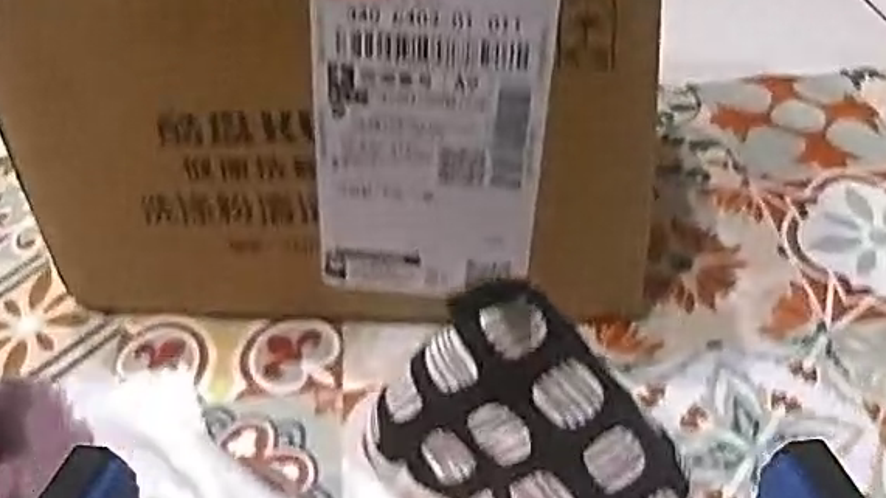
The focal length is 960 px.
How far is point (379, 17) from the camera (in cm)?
27.5
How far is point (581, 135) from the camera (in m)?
0.29
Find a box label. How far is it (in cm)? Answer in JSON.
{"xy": [427, 69], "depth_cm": 28.4}
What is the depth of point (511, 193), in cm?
31.0
